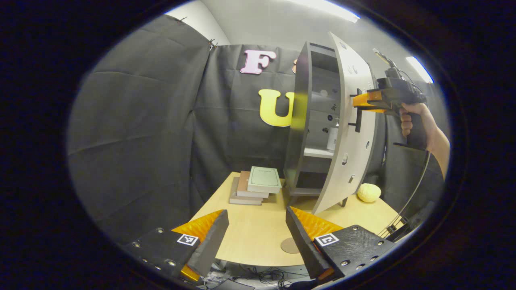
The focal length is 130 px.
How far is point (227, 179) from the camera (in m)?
0.857
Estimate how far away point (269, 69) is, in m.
0.890
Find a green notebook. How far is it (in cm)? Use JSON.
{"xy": [264, 182], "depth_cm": 65.3}
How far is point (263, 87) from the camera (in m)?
0.909
